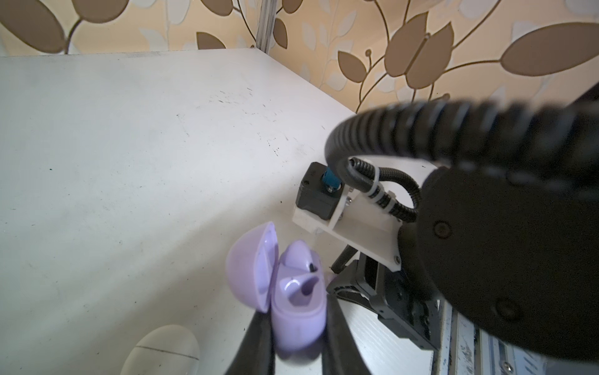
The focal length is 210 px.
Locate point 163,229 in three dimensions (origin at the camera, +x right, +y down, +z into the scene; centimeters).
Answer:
(-14.9, 4.4, 23.0)

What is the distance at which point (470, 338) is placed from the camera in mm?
258

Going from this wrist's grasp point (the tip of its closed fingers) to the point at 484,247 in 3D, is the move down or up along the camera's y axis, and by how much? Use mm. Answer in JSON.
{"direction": "up", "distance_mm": 32}

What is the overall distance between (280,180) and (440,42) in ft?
1.643

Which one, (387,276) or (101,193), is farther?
(101,193)

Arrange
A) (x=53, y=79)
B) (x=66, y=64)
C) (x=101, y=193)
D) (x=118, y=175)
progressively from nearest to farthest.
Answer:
(x=101, y=193), (x=118, y=175), (x=53, y=79), (x=66, y=64)

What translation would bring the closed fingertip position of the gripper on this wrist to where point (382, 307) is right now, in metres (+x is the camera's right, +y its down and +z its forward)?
(0.057, 0.024, 0.046)

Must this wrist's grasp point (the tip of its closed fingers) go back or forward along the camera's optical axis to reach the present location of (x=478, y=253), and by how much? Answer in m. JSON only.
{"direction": "back", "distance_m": 0.024}

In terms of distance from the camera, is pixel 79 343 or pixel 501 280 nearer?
pixel 501 280

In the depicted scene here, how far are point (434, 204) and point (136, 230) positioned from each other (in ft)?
0.875

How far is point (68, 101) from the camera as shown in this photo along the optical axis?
12.01 inches

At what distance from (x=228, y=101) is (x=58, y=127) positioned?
0.827 feet

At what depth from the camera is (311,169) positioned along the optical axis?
0.550 ft

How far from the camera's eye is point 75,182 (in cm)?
23.3

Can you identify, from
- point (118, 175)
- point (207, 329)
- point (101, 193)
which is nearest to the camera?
point (207, 329)

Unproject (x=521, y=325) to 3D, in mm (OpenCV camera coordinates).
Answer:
(66, 39, 62)

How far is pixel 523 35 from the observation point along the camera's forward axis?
416 millimetres

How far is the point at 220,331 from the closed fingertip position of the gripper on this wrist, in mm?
137

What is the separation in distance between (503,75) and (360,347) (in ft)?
1.935

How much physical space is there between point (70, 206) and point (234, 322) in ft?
0.667

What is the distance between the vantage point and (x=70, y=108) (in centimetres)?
29.8

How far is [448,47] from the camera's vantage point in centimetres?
48.7

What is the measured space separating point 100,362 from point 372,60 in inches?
28.30

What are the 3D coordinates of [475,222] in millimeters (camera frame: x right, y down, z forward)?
(59, 11, 70)

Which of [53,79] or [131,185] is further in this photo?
[53,79]

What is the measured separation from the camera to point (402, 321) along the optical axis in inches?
5.58

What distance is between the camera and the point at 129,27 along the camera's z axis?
442mm
